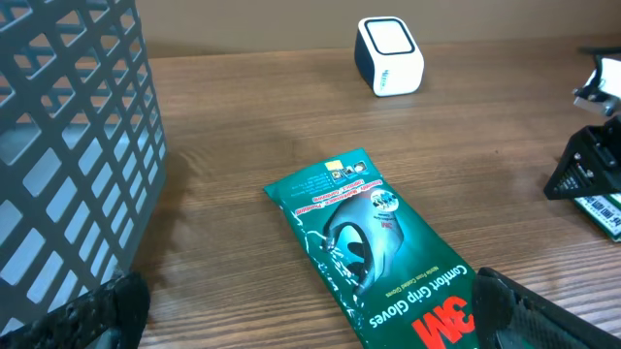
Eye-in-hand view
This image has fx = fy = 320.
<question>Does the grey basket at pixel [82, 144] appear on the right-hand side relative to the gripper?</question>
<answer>No</answer>
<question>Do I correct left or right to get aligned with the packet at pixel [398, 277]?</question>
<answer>Right, no doubt.</answer>
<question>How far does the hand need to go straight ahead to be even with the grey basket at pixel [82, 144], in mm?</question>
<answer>Looks like 111 millimeters.</answer>
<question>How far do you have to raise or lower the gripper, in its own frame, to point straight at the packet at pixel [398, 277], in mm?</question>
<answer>Move 139 millimeters down.</answer>
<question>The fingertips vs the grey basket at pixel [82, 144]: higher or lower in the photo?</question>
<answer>The fingertips are lower in the photo.</answer>
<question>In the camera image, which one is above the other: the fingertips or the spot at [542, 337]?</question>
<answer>The fingertips appear above the spot at [542, 337] in the camera image.</answer>
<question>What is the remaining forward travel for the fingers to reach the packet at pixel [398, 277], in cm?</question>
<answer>Roughly 14.7 centimeters.</answer>
